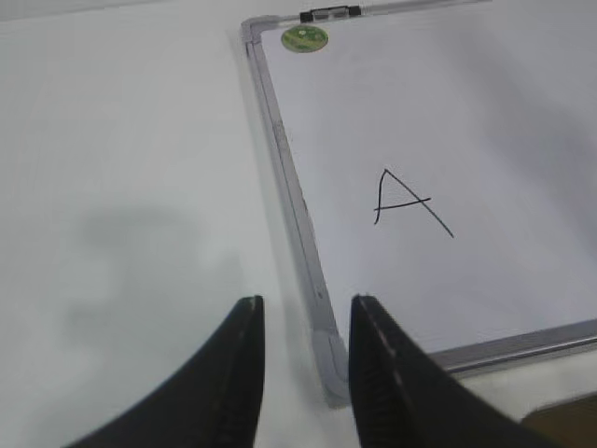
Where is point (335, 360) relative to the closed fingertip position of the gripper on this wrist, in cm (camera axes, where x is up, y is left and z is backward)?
(-7.4, -2.4, -21.0)

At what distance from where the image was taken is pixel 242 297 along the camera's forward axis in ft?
1.187

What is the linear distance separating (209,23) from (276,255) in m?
0.354

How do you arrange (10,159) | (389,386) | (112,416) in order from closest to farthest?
(389,386), (112,416), (10,159)

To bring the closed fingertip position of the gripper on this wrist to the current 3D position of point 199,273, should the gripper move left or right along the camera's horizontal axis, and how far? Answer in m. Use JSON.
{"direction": "left", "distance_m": 0.084}

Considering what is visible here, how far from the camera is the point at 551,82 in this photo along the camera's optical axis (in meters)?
0.527

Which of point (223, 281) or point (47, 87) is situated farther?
point (47, 87)

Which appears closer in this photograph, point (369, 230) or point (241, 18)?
point (369, 230)

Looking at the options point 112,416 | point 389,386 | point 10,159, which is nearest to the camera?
point 389,386

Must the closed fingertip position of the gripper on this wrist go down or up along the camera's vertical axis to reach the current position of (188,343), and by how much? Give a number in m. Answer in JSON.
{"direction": "down", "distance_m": 0.064}

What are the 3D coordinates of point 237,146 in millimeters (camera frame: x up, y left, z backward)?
(63, 61, -460)

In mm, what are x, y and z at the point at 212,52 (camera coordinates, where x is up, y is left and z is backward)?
(187, 103, -551)

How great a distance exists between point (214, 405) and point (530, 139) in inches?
18.99

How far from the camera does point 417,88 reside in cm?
51.6

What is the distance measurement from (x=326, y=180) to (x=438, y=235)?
112 millimetres

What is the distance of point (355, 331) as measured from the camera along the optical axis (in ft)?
0.349

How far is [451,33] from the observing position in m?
0.582

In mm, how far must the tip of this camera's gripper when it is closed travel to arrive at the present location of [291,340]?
230

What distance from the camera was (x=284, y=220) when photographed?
0.407m

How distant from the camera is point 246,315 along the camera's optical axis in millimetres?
102

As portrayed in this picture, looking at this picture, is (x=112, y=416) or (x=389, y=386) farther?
(x=112, y=416)

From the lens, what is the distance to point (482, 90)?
516 mm

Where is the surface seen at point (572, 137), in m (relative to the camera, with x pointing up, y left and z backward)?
(0.073, -0.280, -0.474)

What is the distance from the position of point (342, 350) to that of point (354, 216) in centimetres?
12.3

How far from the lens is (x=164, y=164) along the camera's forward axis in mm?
443

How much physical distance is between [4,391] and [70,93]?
31.5 cm

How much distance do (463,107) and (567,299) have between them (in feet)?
0.744
